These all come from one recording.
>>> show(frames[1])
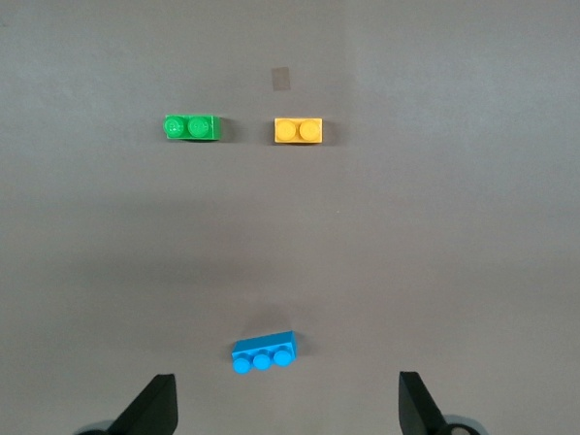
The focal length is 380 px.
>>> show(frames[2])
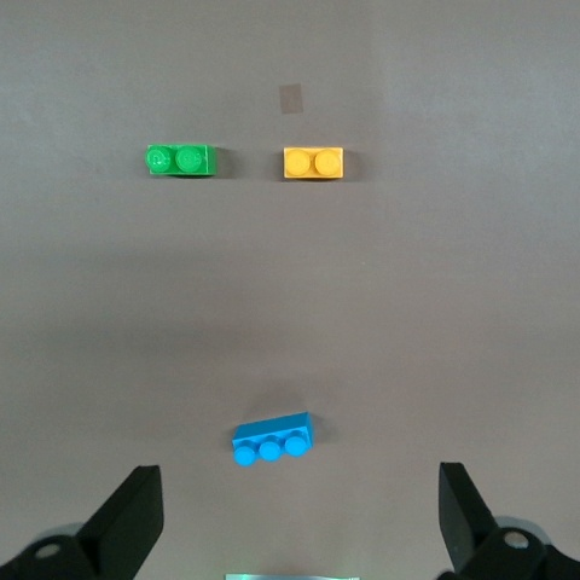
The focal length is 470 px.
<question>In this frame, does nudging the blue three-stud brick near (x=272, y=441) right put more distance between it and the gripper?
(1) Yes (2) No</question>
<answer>2</answer>
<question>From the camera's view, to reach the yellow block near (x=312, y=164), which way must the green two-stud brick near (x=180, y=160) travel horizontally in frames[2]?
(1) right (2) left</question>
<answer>1</answer>
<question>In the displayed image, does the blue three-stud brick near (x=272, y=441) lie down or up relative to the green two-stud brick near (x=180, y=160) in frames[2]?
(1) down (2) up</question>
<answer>1</answer>
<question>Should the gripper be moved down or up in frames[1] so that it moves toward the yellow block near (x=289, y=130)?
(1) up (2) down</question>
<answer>1</answer>
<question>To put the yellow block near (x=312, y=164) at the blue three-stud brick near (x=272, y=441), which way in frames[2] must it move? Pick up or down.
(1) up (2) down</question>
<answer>2</answer>
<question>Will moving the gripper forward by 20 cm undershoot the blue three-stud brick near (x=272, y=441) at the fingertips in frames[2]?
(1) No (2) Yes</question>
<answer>2</answer>
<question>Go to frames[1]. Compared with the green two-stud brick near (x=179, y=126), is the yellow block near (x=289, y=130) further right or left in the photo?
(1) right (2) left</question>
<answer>1</answer>
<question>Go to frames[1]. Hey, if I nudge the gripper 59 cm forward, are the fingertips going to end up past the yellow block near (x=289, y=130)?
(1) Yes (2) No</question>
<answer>1</answer>
